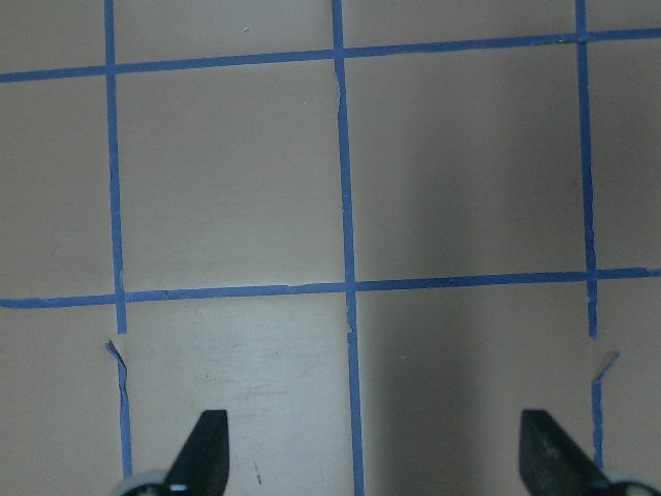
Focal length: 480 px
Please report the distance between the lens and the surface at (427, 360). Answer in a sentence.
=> It's 0.487 metres away.
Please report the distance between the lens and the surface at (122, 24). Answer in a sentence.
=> It's 0.501 metres away.
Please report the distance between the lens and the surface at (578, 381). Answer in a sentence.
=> It's 0.480 metres away.
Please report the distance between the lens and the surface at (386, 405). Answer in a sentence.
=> It's 0.488 metres away.
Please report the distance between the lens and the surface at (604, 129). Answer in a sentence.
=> It's 0.479 metres away.
